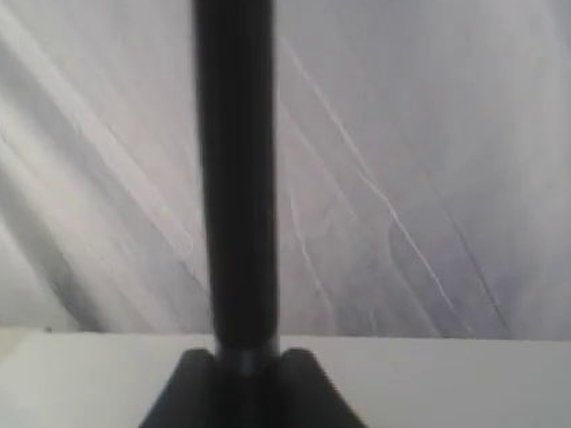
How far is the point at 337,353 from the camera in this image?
0.655 m

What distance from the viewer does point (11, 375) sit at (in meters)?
1.078

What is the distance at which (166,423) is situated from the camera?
90mm

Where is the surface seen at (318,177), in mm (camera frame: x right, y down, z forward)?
(34, -38, 692)

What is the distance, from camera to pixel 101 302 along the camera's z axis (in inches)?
48.04

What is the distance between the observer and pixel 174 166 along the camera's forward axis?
32.46 inches

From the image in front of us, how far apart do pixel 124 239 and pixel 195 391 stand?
37.30 inches

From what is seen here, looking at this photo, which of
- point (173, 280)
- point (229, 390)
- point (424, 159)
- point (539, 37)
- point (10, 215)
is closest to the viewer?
point (229, 390)

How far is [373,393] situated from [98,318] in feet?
2.705

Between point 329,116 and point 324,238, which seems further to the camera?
point 324,238

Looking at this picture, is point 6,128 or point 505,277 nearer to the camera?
point 505,277

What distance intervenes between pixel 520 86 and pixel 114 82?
46.8 centimetres

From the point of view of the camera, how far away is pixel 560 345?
52.1 cm

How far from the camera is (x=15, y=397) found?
0.988m

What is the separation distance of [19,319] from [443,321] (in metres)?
1.179

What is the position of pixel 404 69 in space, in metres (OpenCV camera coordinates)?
(0.096, -0.118, 0.559)

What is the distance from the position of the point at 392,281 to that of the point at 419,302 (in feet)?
0.113

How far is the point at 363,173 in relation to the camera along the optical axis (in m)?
0.653

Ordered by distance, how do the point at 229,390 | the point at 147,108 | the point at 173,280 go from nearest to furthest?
1. the point at 229,390
2. the point at 147,108
3. the point at 173,280

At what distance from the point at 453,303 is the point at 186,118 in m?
0.349

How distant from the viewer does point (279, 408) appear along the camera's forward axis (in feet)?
0.334

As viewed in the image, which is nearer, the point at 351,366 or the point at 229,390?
the point at 229,390

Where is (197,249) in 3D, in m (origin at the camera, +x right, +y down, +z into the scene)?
(-0.121, 0.049, 0.913)
